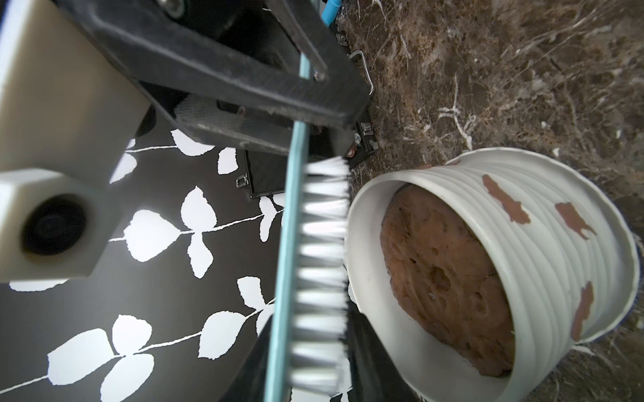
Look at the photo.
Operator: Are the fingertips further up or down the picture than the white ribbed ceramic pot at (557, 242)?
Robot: down
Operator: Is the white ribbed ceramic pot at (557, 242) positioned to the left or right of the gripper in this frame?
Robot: right
